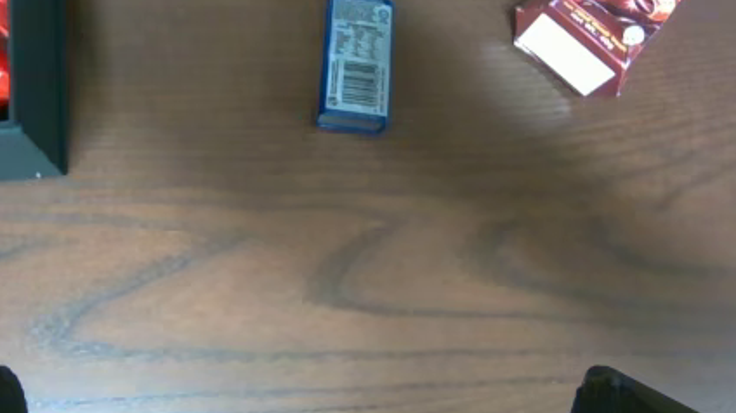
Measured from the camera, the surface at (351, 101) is 12.1 in away.
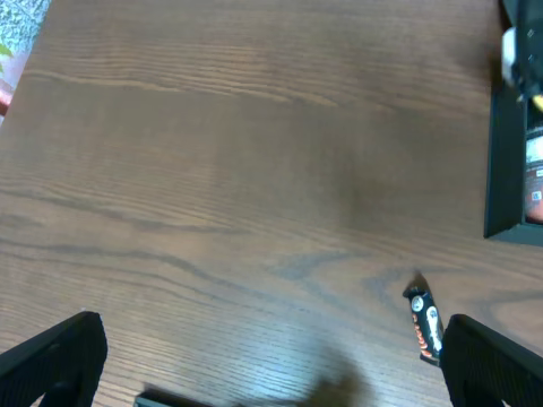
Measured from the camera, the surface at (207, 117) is 19.8 in away.
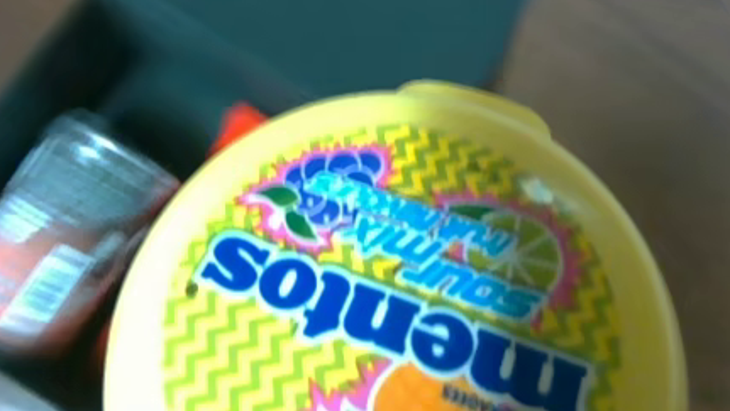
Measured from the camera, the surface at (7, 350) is 10.4 in away.
